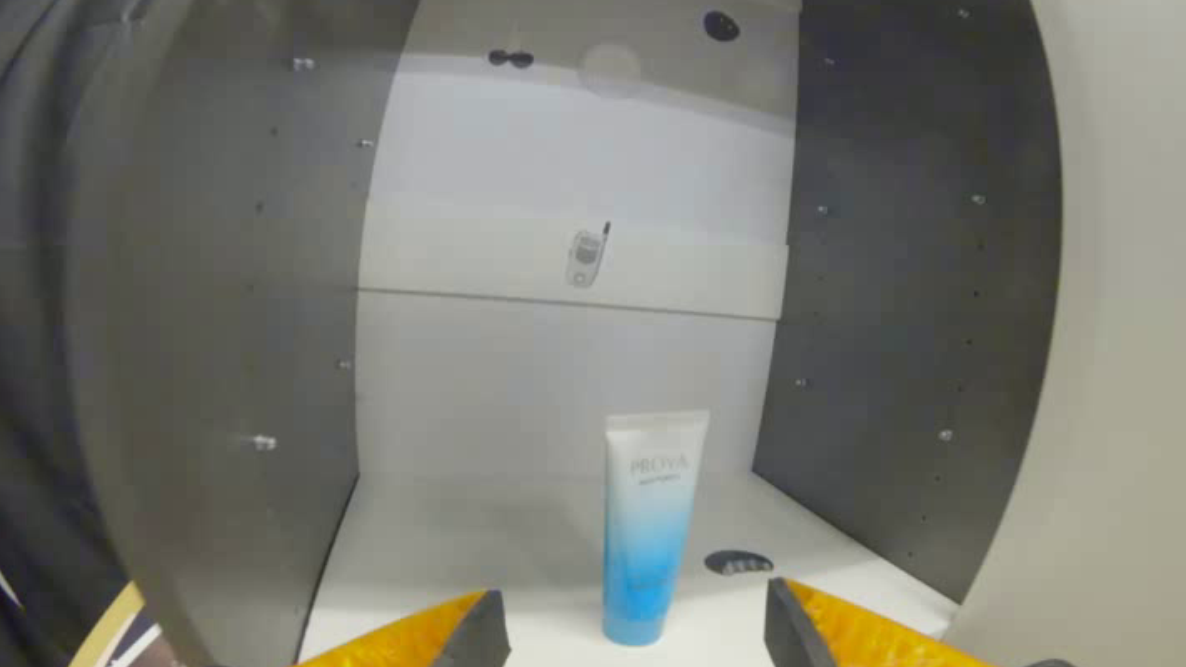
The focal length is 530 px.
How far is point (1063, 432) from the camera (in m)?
0.222
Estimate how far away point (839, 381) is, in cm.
42.6
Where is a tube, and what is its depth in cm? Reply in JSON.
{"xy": [648, 526], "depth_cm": 24.2}
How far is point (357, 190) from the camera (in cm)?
34.0
